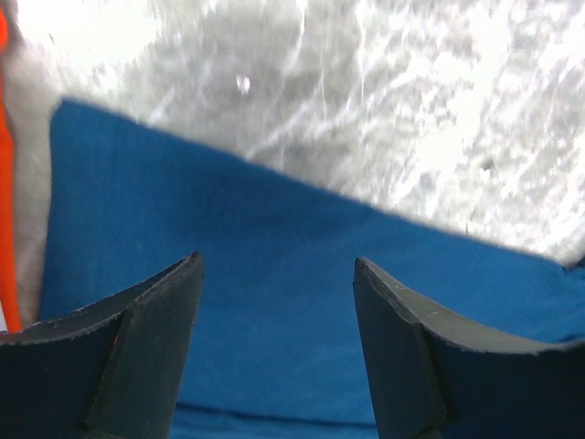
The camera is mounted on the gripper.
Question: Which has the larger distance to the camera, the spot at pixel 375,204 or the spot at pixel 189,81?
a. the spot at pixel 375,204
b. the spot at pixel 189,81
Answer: a. the spot at pixel 375,204

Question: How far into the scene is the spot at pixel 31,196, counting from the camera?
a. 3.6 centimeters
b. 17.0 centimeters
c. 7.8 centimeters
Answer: b. 17.0 centimeters

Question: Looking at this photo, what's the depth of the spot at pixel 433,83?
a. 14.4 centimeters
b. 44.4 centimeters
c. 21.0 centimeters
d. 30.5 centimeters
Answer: c. 21.0 centimeters

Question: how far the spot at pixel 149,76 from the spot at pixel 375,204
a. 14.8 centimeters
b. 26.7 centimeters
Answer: a. 14.8 centimeters

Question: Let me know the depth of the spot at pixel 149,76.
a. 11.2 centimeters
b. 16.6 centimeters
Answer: b. 16.6 centimeters

